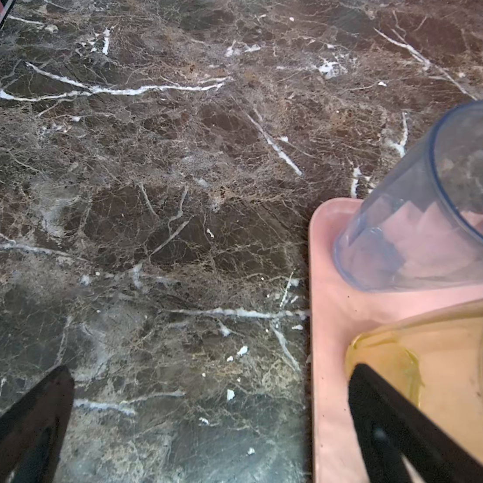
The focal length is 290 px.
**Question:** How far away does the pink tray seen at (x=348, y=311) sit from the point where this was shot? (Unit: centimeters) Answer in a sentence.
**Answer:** The distance from the camera to the pink tray is 24.7 cm.

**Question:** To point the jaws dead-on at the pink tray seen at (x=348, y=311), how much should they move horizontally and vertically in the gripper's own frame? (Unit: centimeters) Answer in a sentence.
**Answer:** Aligning the claw with the pink tray seen at (x=348, y=311) in the gripper's frame takes 12.1 cm to the right and 9.2 cm down.

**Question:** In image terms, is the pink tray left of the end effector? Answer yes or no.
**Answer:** No.

